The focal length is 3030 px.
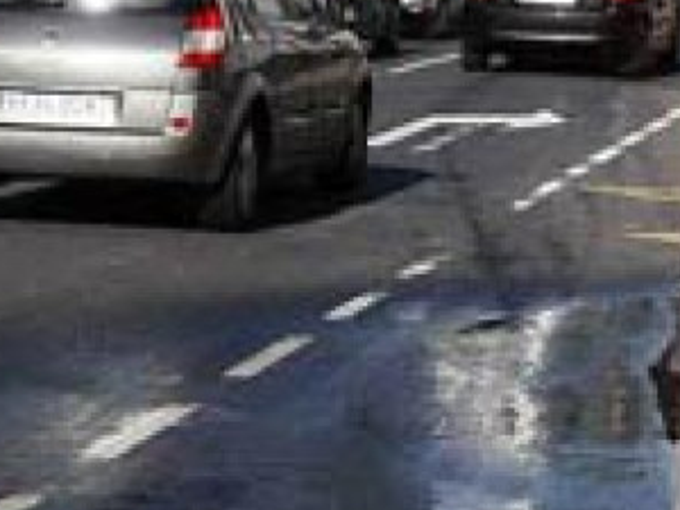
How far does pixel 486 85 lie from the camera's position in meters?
31.4

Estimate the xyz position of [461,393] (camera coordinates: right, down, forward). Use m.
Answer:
(0.44, 0.50, 11.00)

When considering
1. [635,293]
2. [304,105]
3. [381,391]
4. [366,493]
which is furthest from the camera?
[304,105]

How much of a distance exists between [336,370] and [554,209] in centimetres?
703

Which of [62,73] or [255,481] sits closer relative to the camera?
[255,481]

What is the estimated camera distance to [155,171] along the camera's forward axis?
15828 millimetres

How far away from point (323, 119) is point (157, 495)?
29.7ft

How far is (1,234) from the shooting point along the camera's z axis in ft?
51.4

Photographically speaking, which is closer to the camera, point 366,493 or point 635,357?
point 366,493

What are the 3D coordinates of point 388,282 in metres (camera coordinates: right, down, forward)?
(0.23, 0.13, 14.23)

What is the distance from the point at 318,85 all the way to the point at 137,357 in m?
6.28

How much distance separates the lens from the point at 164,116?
621 inches

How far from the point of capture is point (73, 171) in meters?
15.9

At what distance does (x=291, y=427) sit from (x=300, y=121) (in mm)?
7370

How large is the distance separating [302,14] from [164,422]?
25.9 feet

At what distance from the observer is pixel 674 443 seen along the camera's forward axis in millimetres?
3972

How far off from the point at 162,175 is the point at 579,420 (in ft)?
18.5

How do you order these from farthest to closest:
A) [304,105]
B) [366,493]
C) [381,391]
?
[304,105] > [381,391] > [366,493]

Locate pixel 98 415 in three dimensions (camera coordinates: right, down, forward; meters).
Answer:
(-0.81, 0.54, 10.21)

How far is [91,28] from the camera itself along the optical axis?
15.9m

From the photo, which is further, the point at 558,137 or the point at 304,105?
the point at 558,137

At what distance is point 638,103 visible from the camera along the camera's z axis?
1155 inches

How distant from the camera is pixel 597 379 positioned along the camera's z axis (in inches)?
455
